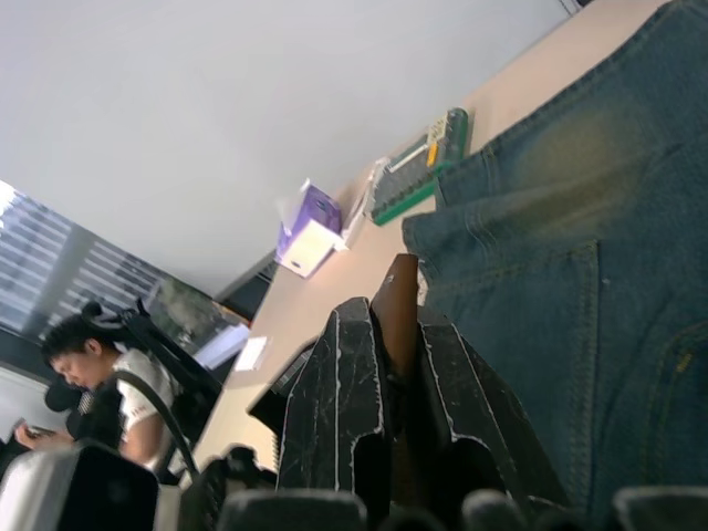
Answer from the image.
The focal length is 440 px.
The distance from the camera to the spot at pixel x=202, y=496 is 16.5 cm.
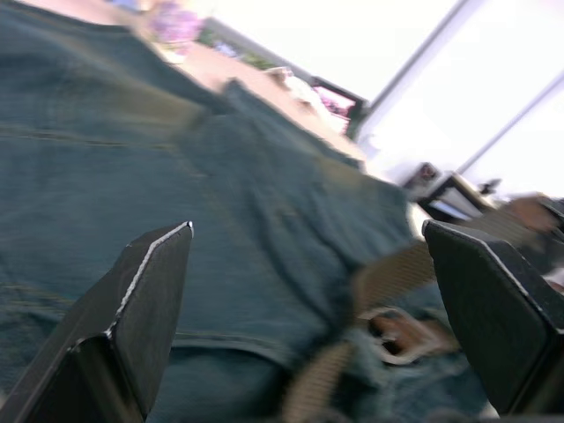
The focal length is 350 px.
The distance from the camera to the spot at pixel x=200, y=387 is 14.5 cm.
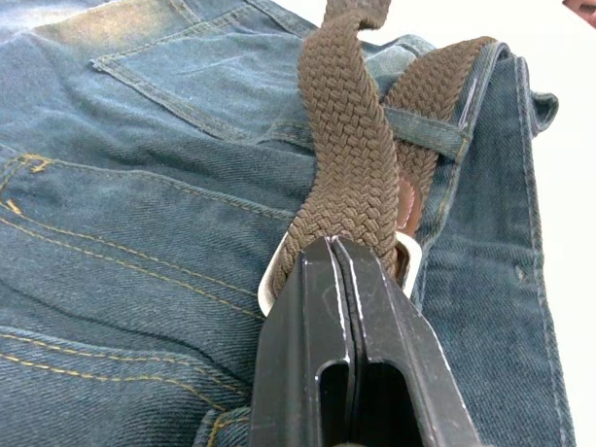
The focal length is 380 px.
The distance from the camera to the spot at pixel x=255, y=269 is 11.4 cm.
